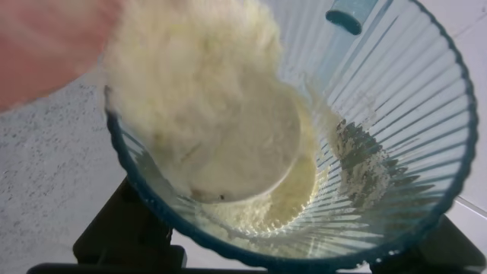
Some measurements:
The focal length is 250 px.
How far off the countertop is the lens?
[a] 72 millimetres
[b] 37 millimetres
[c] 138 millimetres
[c]
